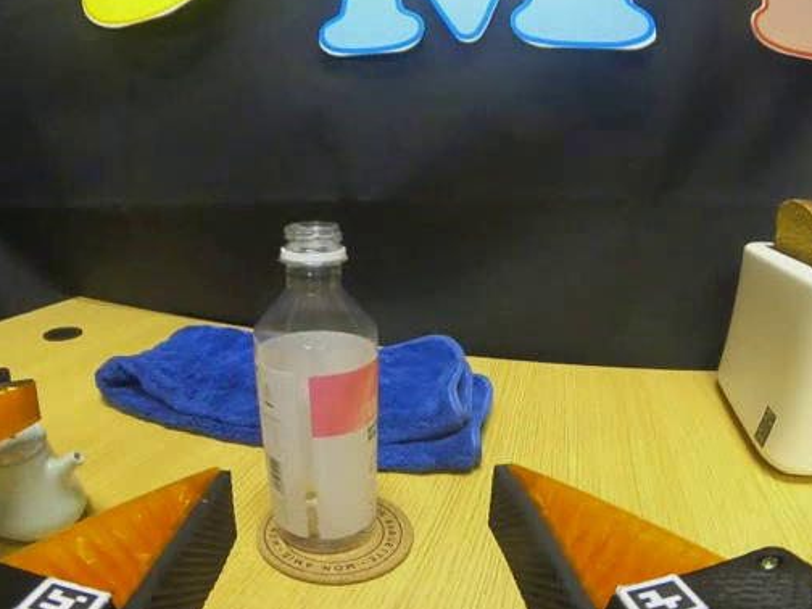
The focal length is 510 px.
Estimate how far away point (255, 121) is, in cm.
53.2
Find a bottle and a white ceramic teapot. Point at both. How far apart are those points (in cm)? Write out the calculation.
Bottle: at (318, 337), depth ≈ 21.0 cm
White ceramic teapot: at (24, 498), depth ≈ 20.7 cm
Difference in the image plane ≈ 20.1 cm
Depth difference = 21.0 − 20.7 = 0.3 cm
Total distance = √(difference in the image plane² + depth difference²) = √(20.1² + 0.3²) = 20.1 cm
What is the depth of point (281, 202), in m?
0.548
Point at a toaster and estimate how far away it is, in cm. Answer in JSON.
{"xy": [777, 372], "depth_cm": 27.0}
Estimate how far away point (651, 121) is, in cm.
40.5
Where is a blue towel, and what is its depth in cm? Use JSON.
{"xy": [182, 385], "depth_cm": 40.6}
